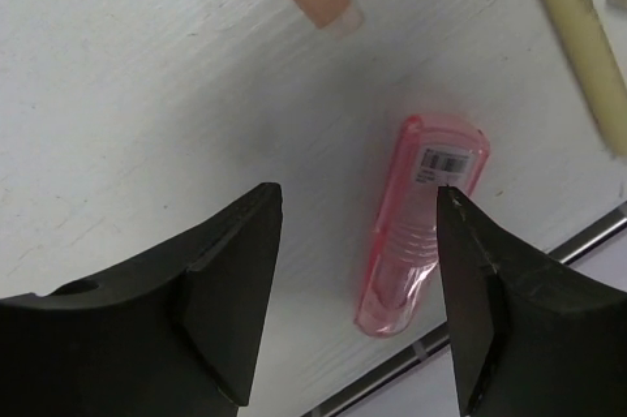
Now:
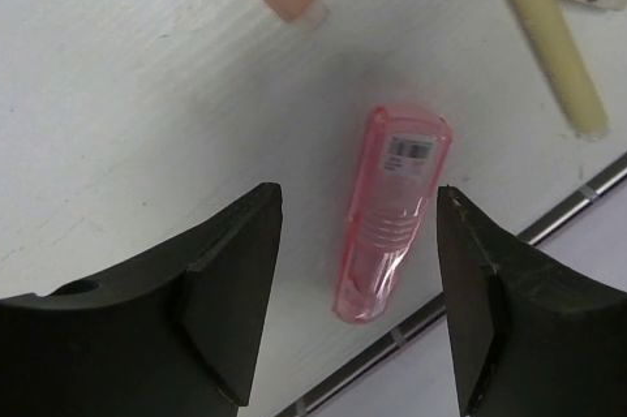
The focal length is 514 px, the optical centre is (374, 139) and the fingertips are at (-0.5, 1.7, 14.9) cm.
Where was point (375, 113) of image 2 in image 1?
[409, 122]
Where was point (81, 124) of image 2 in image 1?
[103, 123]
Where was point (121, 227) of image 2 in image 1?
[141, 229]
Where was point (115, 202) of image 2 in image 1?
[135, 204]
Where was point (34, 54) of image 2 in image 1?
[57, 48]
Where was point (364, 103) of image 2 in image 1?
[398, 111]
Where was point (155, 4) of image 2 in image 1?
[185, 0]
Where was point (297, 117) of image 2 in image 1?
[328, 124]
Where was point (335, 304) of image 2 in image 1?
[357, 316]
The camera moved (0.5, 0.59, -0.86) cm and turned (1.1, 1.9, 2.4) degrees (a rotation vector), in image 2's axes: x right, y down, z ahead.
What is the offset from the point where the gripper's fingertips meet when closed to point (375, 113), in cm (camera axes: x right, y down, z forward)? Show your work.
Same point in image 1: (409, 122)
Lens distortion: small
Without the rotation = (409, 122) rotated by (-1.1, -1.9, -2.4) degrees = (391, 131)
Parallax in y = 131 - 113 = 18 px
Pixels from centre = 131 - 139 = -8 px
Depth = (focal length · move down - pixels from centre · move ahead) / parallax = (514 · 0.59 - (-8) · (-0.86)) / 18 = (303.26 - 6.88) / 18 = 296.38 / 18 = 16.5 cm
Right of the camera = (x - centre x) · depth / focal length = (375 - 374) · 16.5 / 514 = 0.0 cm
Down from the camera = (y - centre y) · depth / focal length = (113 - 139) · 16.5 / 514 = -0.8 cm
Offset = (right, down, depth) - fingertips = (0.0, -0.8, 16.5) - (-0.5, 1.7, 14.9) = (0.5, -2.5, 1.6) cm
Is that point where the fingertips would close? no
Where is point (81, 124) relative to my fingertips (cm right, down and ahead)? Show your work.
Same point in image 1: (103, 123)
Lens distortion: small
Without the rotation = (103, 123) rotated by (-1.1, -1.9, -2.4) degrees = (81, 145)
Parallax in y = 145 - 124 = 21 px
Pixels from centre = 145 - 139 = 6 px
Depth = (focal length · move down - pixels from centre · move ahead) / parallax = (514 · 0.59 - 6 · (-0.86)) / 21 = (303.26 - (-5.16)) / 21 = 308.42 / 21 = 14.7 cm
Right of the camera = (x - centre x) · depth / focal length = (81 - 374) · 14.7 / 514 = -8.4 cm
Down from the camera = (y - centre y) · depth / focal length = (124 - 139) · 14.7 / 514 = -0.4 cm
Offset = (right, down, depth) - fingertips = (-8.4, -0.4, 14.7) - (-0.5, 1.7, 14.9) = (-7.9, -2.1, -0.2) cm
Is that point where the fingertips would close? no
